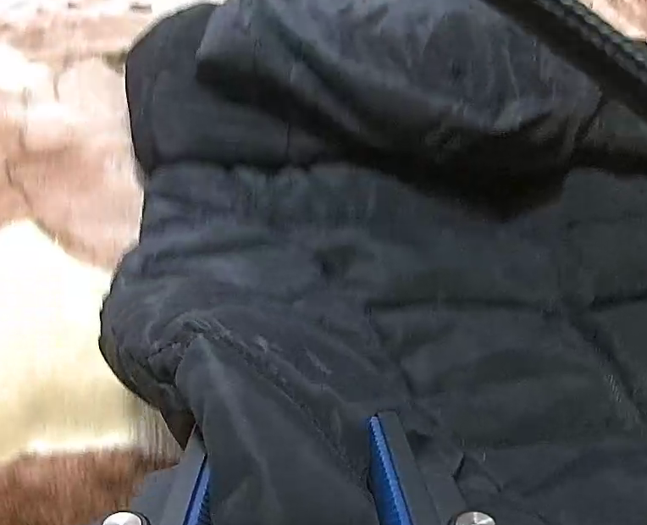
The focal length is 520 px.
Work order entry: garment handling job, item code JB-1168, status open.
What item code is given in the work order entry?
The item code is JB-1168.
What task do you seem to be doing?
Gripping and handling a garment
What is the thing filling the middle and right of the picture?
It is a dark, quilted padded jacket.
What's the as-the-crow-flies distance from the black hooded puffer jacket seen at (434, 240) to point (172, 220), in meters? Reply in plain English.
~0.152 metres
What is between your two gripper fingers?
A fold of dark fabric
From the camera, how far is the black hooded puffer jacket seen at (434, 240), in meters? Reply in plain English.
0.301 metres, roughly.
